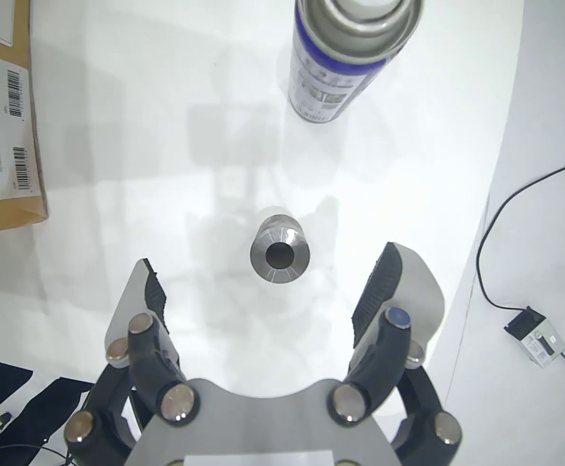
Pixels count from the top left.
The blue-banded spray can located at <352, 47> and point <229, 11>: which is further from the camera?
Point <229, 11>
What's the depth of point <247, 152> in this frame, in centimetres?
17.0 cm
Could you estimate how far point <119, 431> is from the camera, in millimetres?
61 mm
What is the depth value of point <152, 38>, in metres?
0.150 m
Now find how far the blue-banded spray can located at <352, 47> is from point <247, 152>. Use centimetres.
11.1 cm
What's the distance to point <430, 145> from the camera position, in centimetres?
16.7 cm
